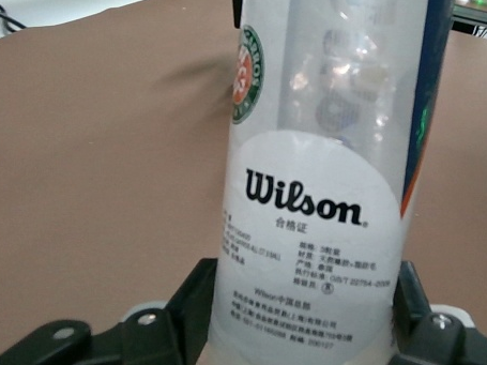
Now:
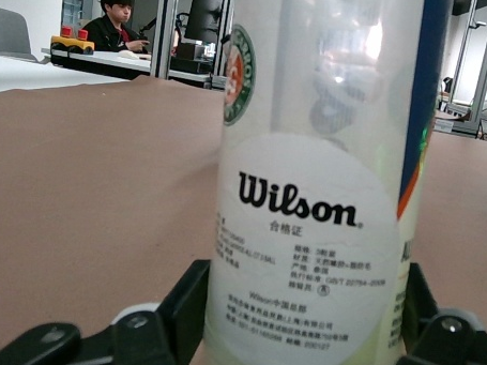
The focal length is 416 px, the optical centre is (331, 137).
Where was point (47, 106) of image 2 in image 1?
[140, 31]
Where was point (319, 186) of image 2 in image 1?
moved
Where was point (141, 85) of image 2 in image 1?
out of view
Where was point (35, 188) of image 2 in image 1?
[156, 148]
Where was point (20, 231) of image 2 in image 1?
[157, 199]
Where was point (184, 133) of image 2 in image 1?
hidden
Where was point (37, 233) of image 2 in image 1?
[169, 201]
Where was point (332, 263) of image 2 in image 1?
moved
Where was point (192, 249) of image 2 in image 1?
hidden
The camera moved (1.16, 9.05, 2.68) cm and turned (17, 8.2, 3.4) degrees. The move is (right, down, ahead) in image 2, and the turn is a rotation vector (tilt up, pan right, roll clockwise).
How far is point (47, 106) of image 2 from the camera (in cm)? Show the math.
Match in image 1: (140, 31)
Lens distortion: small
Corrected for the turn = (140, 31) rotated by (-17, -8.2, -3.4) degrees = (66, 167)
Disparity in y = 167 − 106 = 61 px
Pixels from centre = 167 − 137 = 30 px
Depth = (focal length × move down − pixels from centre × move ahead) ÷ disparity = (416 × 9.05 − 30 × 2.68) ÷ 61 = (3764.8 − 80.4) ÷ 61 = 3684.4 ÷ 61 = 60.4 cm
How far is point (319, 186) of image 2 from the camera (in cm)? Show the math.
Match in image 1: it moved, so can't triangulate
Depth ≈ 11.0 cm
